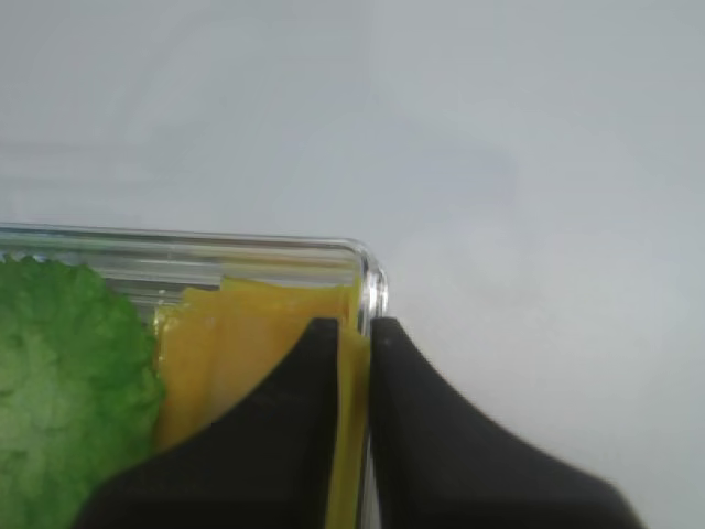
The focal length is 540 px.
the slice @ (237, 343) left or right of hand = left
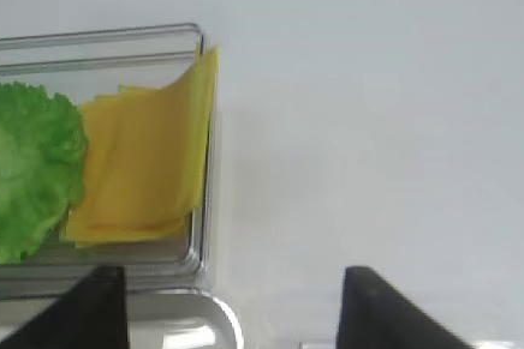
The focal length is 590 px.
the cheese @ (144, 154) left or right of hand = left
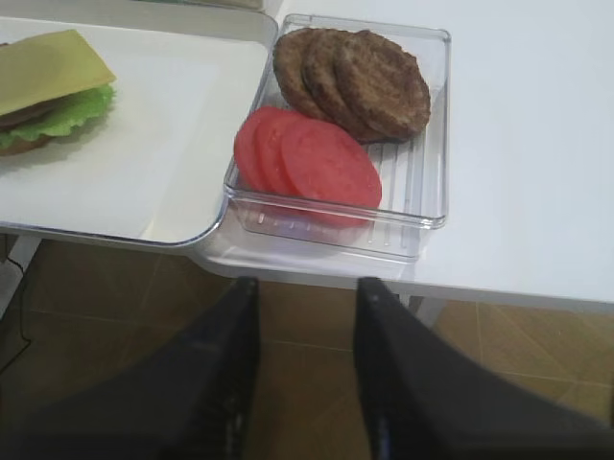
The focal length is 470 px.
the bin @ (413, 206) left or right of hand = right
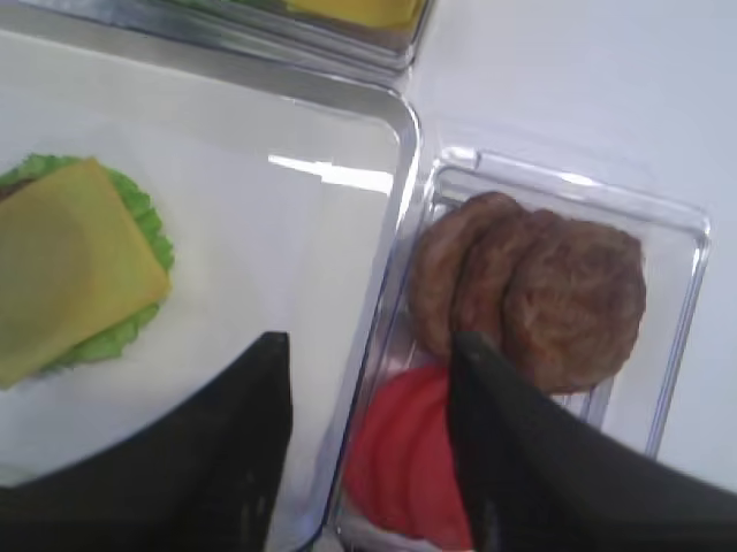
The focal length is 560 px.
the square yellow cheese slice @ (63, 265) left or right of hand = left
